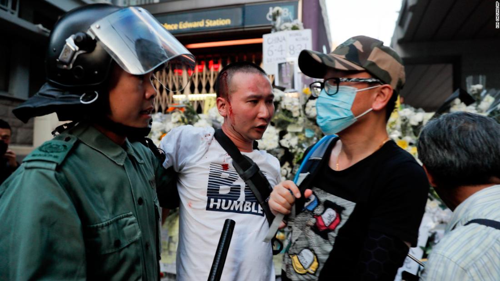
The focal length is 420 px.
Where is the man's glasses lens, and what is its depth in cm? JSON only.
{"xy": [327, 86], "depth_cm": 95.2}
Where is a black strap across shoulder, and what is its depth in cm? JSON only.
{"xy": [250, 179], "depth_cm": 110.9}
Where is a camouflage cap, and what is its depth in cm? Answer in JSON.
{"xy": [356, 61], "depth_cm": 88.7}
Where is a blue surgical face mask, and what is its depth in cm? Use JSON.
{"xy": [337, 109], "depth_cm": 92.8}
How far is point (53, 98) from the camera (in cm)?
77.5
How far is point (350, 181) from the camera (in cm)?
85.2
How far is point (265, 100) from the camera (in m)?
1.206
